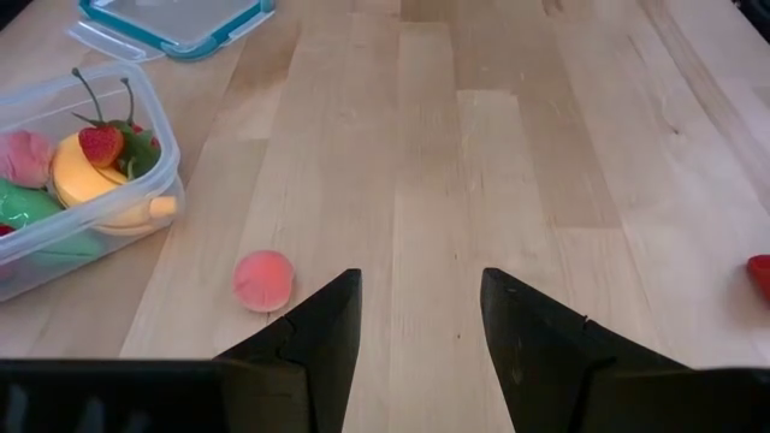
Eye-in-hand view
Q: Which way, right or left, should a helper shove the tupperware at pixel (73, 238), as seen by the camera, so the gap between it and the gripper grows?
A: left
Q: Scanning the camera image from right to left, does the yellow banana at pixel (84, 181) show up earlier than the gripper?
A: no
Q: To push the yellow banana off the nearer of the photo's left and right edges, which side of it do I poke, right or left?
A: right
